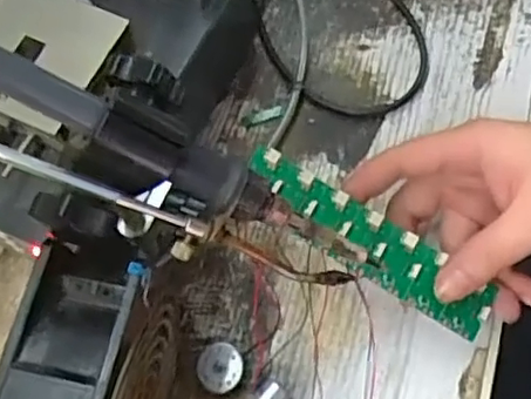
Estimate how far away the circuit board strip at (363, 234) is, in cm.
33.9
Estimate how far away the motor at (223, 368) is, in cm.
35.1
